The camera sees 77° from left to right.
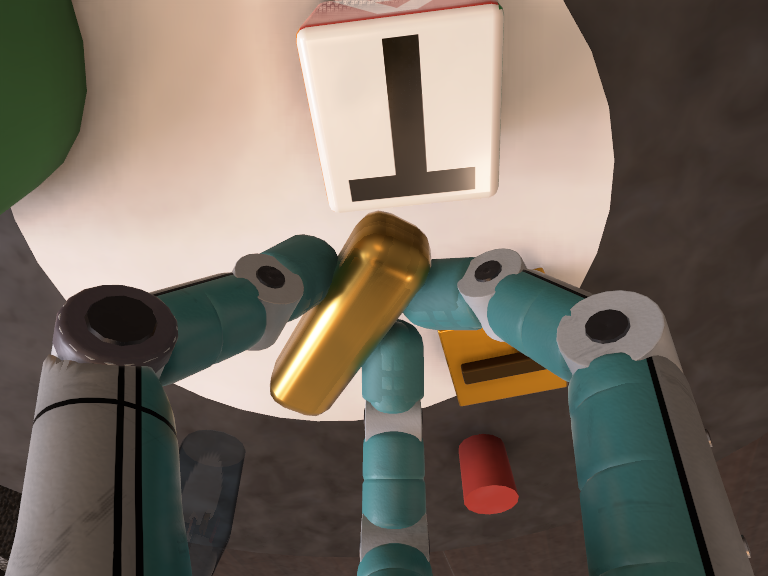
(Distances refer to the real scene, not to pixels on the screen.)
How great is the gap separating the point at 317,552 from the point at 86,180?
56.4 cm

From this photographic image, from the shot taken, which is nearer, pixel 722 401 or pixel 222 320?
pixel 222 320

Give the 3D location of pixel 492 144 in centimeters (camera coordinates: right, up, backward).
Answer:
(5.2, 6.9, -23.2)

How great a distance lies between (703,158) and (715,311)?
0.493 feet

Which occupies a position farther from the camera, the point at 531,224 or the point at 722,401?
the point at 722,401

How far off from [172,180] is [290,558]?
6.225 feet

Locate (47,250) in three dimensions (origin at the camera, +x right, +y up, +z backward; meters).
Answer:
(-0.260, 0.029, -0.373)

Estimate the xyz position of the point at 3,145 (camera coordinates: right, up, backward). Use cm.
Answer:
(-18.8, 7.1, -23.9)

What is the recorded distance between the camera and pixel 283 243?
4.01 inches

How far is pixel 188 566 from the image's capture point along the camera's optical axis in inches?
2.07

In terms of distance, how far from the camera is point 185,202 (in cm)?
34.9

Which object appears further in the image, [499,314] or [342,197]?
[342,197]

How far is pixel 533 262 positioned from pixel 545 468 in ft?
0.951

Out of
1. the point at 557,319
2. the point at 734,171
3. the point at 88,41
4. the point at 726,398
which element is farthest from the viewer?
the point at 726,398

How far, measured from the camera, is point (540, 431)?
51.0cm

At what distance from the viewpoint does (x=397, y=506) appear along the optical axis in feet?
0.353

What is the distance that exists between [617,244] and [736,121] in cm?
10.7

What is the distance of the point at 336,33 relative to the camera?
0.204 m

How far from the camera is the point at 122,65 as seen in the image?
29.4 cm

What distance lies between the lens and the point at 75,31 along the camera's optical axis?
0.278m

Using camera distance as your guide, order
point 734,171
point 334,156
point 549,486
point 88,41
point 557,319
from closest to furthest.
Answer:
point 557,319 < point 334,156 < point 88,41 < point 734,171 < point 549,486

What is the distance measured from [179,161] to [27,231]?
0.457 ft

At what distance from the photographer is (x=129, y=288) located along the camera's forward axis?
0.233 ft
